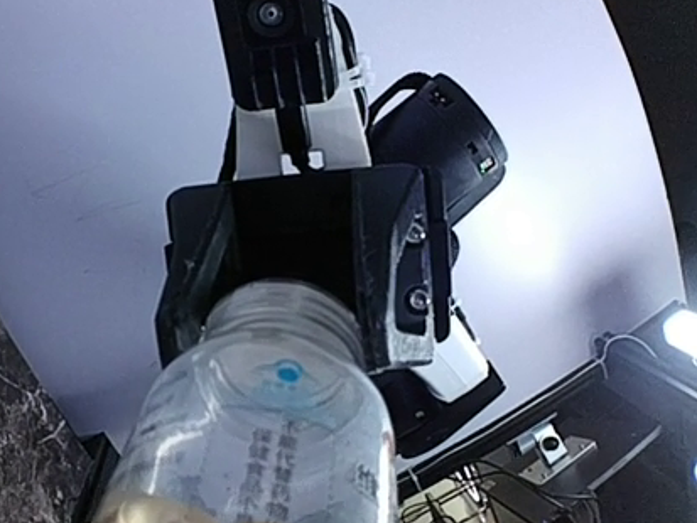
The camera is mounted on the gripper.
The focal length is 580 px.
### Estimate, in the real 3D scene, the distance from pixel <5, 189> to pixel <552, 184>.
approx. 74.1 centimeters

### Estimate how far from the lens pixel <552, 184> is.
approx. 79.9 centimeters

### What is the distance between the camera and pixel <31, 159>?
approx. 63.5 centimeters

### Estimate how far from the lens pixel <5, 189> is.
approx. 63.2 centimeters

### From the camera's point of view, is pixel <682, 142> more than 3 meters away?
no

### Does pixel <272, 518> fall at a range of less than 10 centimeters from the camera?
yes

